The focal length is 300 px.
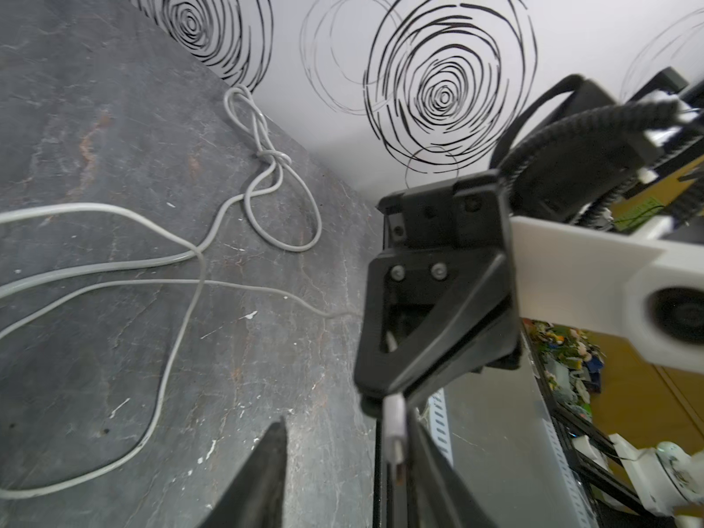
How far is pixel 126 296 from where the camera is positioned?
9.95 inches

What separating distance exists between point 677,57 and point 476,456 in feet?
2.405

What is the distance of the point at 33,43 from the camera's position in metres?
0.331

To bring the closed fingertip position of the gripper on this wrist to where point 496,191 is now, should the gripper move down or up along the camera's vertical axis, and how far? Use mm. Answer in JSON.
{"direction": "up", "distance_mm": 81}

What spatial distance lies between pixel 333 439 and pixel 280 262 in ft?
0.683

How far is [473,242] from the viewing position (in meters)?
0.141

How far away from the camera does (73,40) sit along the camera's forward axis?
14.68 inches

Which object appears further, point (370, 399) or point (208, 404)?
point (208, 404)

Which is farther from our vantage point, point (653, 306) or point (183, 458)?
point (183, 458)

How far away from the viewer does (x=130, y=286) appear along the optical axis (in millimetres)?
259

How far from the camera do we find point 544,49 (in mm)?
547

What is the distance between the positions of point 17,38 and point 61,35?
0.175ft

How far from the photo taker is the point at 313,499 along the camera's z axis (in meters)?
0.263

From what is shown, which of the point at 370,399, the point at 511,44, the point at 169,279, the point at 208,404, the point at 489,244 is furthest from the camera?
the point at 511,44

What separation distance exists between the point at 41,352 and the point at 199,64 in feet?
1.720

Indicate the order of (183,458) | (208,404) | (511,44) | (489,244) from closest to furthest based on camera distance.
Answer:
(489,244) < (183,458) < (208,404) < (511,44)

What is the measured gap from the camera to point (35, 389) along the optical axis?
0.188 meters

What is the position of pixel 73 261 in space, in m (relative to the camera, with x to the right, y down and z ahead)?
(-0.235, -0.002, 0.242)

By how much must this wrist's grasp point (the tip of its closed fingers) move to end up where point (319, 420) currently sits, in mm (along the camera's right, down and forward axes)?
(-33, 103, 214)

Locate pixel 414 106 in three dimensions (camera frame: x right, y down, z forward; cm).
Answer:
(12.7, -30.2, 61.2)

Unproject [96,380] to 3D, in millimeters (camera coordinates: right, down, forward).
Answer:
(-187, 80, 210)

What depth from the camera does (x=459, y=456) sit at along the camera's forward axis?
411mm

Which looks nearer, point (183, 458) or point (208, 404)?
point (183, 458)

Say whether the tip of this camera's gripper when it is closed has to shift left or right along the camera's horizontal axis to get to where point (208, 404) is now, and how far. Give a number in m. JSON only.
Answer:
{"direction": "left", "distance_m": 0.121}

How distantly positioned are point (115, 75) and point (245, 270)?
1.011 feet

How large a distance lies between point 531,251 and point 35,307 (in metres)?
0.329

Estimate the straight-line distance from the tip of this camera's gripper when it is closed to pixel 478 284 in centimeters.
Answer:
7.5
